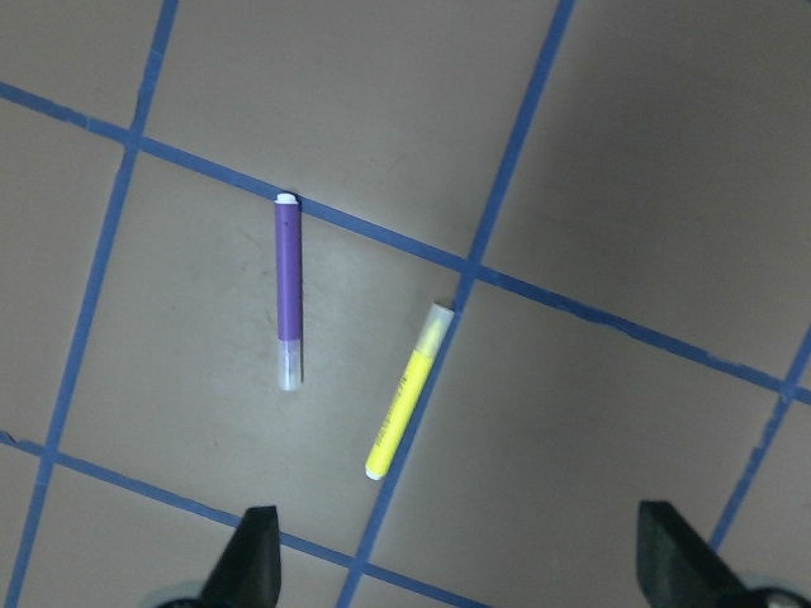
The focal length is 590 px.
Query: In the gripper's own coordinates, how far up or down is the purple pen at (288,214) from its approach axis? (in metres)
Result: You'd move 0.092 m up.
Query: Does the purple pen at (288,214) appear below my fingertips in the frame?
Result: No.
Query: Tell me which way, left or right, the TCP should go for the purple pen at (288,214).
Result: Left, judging by the image.
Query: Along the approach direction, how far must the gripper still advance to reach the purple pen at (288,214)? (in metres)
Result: Around 0.240 m forward.
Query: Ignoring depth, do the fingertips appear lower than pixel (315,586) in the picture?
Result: No.
